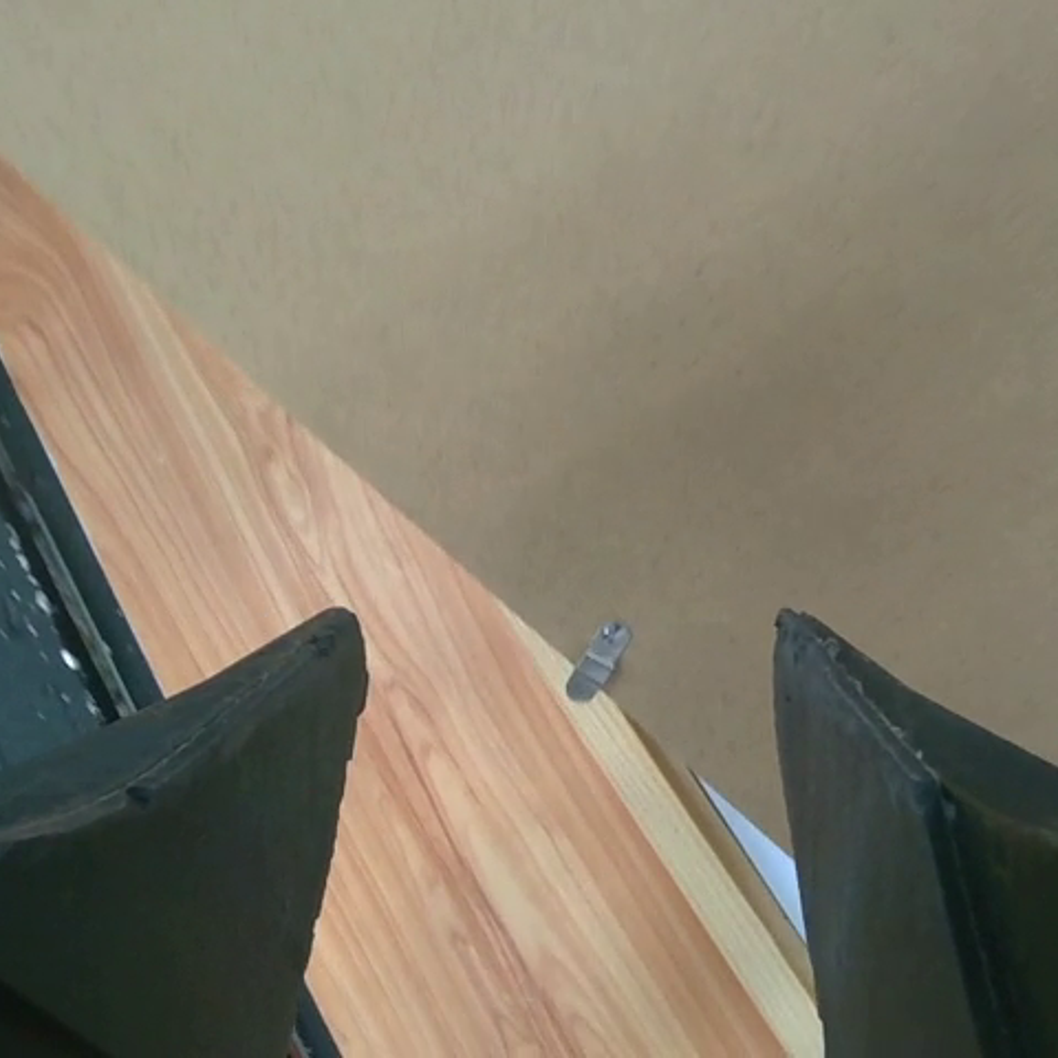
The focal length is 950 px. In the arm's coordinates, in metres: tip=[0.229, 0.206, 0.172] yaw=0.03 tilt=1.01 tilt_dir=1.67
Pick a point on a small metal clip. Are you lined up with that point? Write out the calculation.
Small metal clip: pixel (607, 649)
Where the gripper would land if lowered straight down: (609, 640)
Error right in the picture ≈ 0.000 m
Error up in the picture ≈ -0.002 m
Picture right, in the arm's axes = (cos(yaw), sin(yaw)) = (cos(0.03), sin(0.03)) = (1.000, 0.030)
Picture up, in the arm's axes = (-sin(yaw), cos(yaw)) = (-0.030, 1.000)
Move = error right · picture right + error up · picture up = 0.000 · (1.000, 0.030) + (-0.002) · (-0.030, 1.000) = (0.000, -0.002) m
New position = tip + move = (0.229, 0.206) + (0.000, -0.002) = (0.229, 0.204) m
Distance to move = √(0.000² + (-0.002)²) = 0.002 m
Lined up (within 0.02 m)? 0.002 < 0.02, so yes
